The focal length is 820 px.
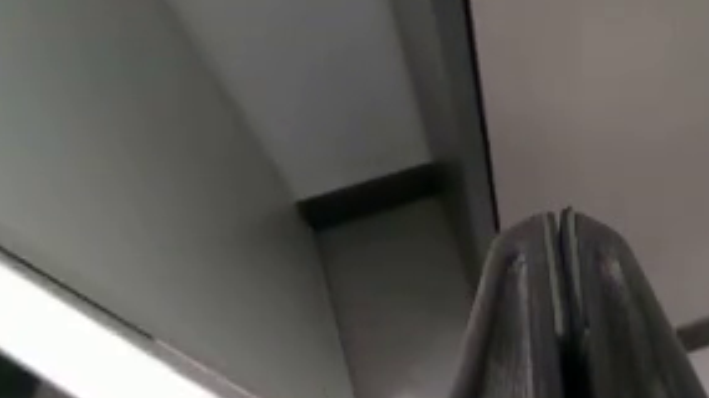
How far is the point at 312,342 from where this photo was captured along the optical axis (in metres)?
0.863

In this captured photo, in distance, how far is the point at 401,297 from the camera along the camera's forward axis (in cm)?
103.4

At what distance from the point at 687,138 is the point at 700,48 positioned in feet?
0.263

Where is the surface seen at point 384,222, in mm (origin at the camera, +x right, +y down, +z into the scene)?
(42, 31, 1073)

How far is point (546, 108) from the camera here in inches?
14.15

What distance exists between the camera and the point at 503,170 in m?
0.397

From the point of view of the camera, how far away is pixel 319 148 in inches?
36.98

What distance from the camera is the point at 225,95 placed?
81.3 cm

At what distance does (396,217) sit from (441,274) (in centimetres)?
9.8

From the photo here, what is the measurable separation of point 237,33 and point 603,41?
1.568 feet

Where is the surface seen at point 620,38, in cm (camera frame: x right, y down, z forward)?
(10.9, -6.6, 32.8)

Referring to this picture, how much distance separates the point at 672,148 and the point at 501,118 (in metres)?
0.122

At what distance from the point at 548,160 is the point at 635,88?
0.193 feet

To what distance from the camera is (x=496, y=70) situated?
0.329m

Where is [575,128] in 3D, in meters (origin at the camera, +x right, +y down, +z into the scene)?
(0.105, -0.034, 0.379)

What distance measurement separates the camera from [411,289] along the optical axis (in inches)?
40.73

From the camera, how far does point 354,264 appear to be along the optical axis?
1.061 m
